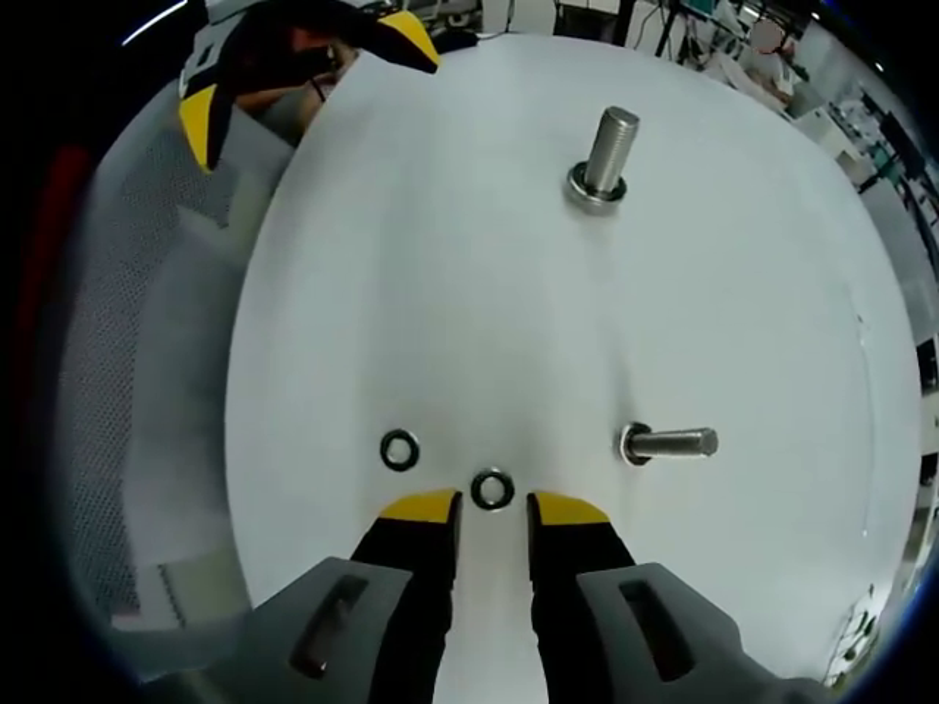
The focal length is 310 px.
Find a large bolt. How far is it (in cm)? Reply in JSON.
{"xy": [594, 182], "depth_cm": 14.5}
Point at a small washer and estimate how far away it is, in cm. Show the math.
Location: (490, 475)
Edges: (471, 489), (514, 489)
Apparent size = 514 - 471 = 43 px
True size ≈ 1.9 cm
Distance from the camera = focal length * true size / apparent size = 310 * 1.9 / 43 = 13.7 cm
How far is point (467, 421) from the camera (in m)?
0.136
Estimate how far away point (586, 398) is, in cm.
13.6
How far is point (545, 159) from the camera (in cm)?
17.6
